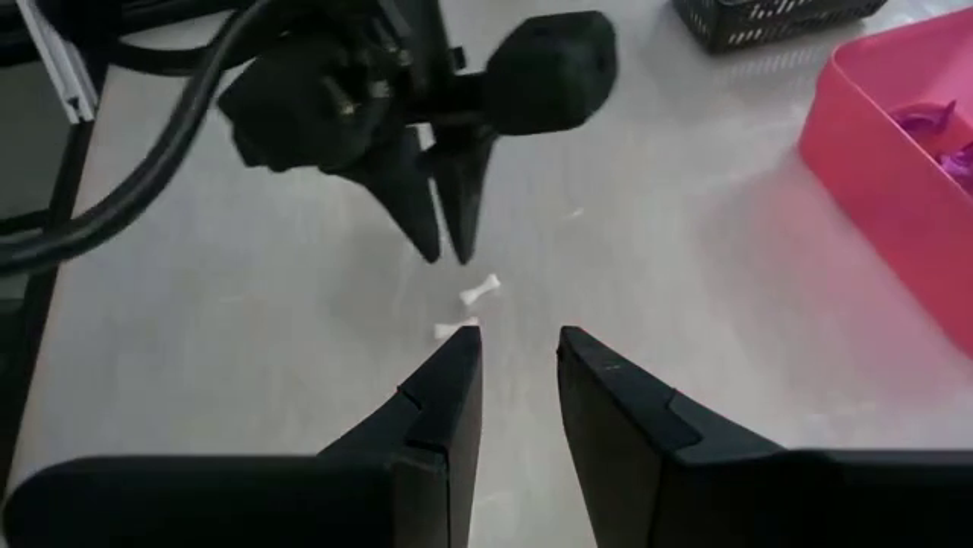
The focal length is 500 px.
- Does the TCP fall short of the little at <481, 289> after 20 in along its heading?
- Nope.
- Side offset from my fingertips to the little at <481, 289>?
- Probably 0.5 in left.
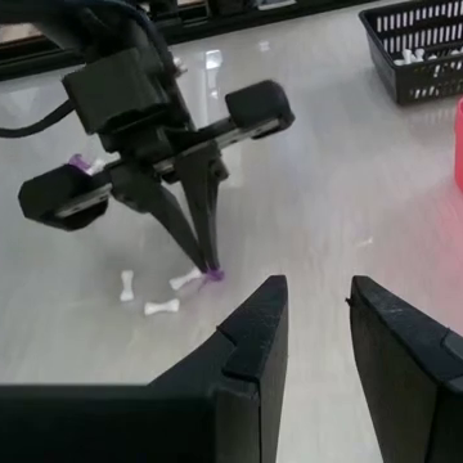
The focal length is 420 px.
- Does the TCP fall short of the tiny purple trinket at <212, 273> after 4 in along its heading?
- Yep.
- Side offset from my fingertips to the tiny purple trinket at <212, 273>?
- Probably 2.6 in left.
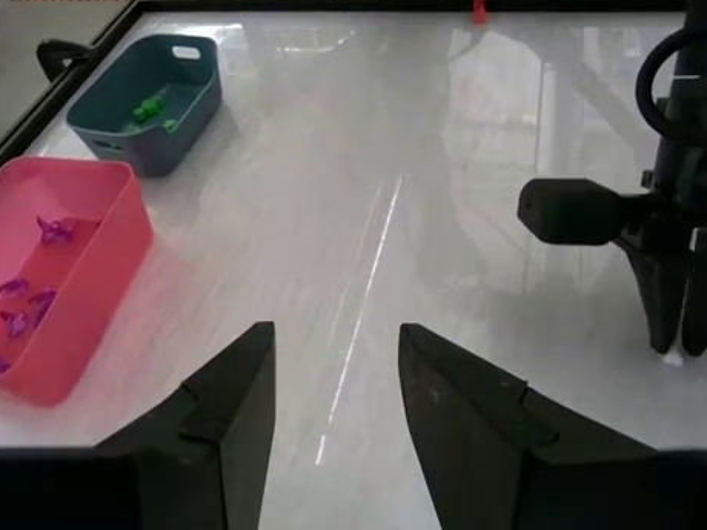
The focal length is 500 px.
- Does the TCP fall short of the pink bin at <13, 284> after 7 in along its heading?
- Yep.
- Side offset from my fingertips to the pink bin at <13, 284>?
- Probably 9.5 in left.
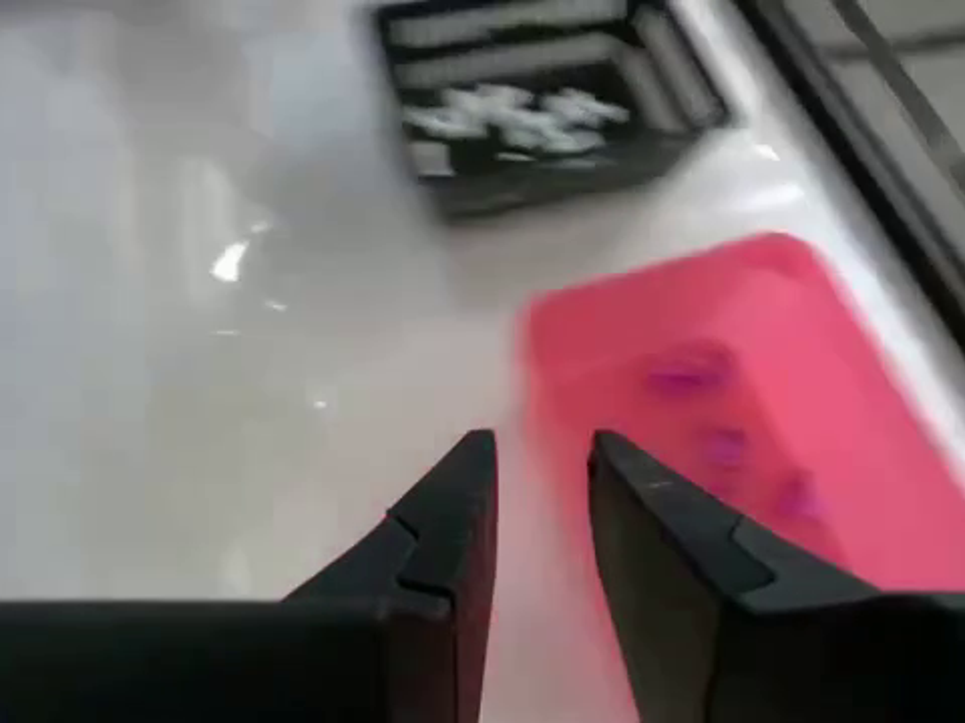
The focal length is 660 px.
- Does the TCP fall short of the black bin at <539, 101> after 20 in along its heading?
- Nope.
